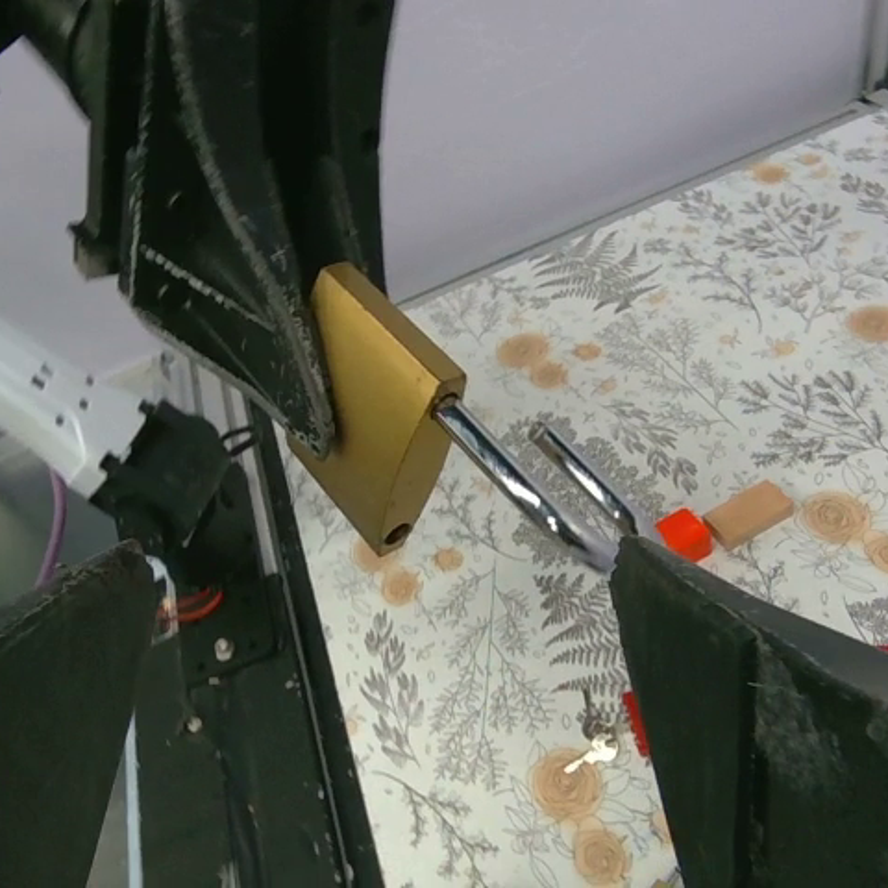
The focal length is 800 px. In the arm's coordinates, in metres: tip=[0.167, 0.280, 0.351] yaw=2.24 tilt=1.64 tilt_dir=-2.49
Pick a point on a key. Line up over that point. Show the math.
Key: pixel (605, 750)
Where the gripper would land: below the picture
Offset right in the picture ~ 0.017 m
Offset up in the picture ~ 0.102 m
Picture right, in the arm's axes = (cos(yaw), sin(yaw)) = (cos(2.24), sin(2.24)) = (-0.620, 0.784)
Picture up, in the arm's axes = (-sin(yaw), cos(yaw)) = (-0.784, -0.620)
Move = offset right * picture right + offset up * picture up = 0.017 * (-0.620, 0.784) + 0.102 * (-0.784, -0.620) = (-0.091, -0.050) m
Target = tip + move = (0.167, 0.280) + (-0.091, -0.050) = (0.076, 0.230) m
Distance to move = sqrt((-0.091)**2 + (-0.050)**2) = 0.104 m
Lined up before moving (within 0.02 m)? 0.104 >= 0.02, so no
